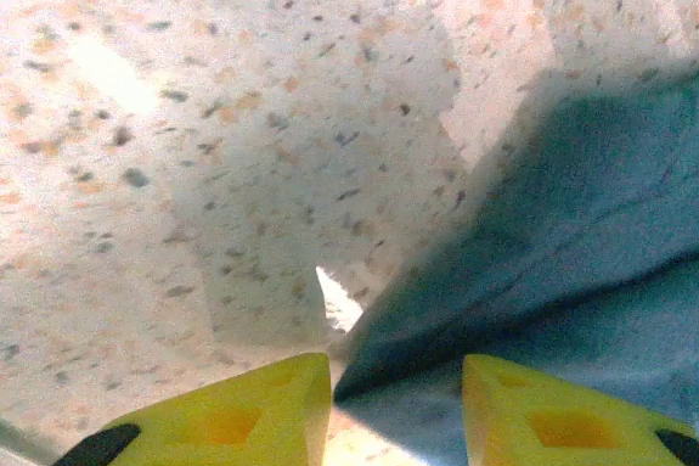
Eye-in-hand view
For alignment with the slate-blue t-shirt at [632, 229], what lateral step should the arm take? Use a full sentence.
The side offset from the fingertips to the slate-blue t-shirt at [632, 229] works out to 5 centimetres right.
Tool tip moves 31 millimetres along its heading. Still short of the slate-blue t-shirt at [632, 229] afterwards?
no
